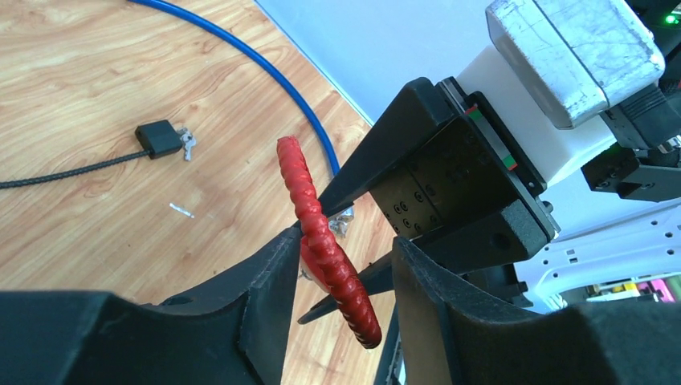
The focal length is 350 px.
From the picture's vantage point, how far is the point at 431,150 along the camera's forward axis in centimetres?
15.9

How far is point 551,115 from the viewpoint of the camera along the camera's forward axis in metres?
0.102

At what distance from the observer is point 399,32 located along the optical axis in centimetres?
62.0

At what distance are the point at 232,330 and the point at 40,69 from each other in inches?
15.26

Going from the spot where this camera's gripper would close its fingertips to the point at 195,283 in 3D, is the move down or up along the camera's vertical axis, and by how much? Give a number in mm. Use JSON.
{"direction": "down", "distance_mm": 64}

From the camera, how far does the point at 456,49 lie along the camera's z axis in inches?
23.90

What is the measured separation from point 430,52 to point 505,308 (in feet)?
2.077

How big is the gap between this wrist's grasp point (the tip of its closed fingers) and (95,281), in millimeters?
243

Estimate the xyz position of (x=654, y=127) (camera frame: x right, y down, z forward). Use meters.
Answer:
(0.080, -0.018, 0.089)

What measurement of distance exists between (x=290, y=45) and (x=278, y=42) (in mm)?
25

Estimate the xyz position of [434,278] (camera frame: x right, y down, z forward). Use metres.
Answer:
(0.023, 0.022, 0.093)

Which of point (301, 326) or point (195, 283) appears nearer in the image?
point (195, 283)

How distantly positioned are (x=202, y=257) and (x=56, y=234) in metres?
0.116

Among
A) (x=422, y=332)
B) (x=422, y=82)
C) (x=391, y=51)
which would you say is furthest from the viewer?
(x=391, y=51)

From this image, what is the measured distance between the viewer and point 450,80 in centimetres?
14.8

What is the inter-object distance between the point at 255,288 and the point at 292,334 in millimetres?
314

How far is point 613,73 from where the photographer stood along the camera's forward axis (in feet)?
0.274

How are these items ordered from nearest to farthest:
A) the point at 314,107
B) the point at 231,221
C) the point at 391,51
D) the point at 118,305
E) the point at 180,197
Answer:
the point at 118,305 → the point at 180,197 → the point at 231,221 → the point at 314,107 → the point at 391,51

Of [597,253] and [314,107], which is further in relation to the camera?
[314,107]

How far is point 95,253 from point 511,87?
0.322 metres

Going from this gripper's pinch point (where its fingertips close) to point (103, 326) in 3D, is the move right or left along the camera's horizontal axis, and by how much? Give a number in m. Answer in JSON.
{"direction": "left", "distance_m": 0.024}

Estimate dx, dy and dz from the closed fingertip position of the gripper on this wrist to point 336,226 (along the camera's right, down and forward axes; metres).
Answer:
(-0.013, 0.023, 0.327)

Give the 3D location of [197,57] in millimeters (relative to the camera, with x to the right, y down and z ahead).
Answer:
(-192, -179, 443)

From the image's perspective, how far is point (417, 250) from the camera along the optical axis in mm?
119

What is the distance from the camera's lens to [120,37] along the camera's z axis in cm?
38.3

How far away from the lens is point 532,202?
13.2 cm
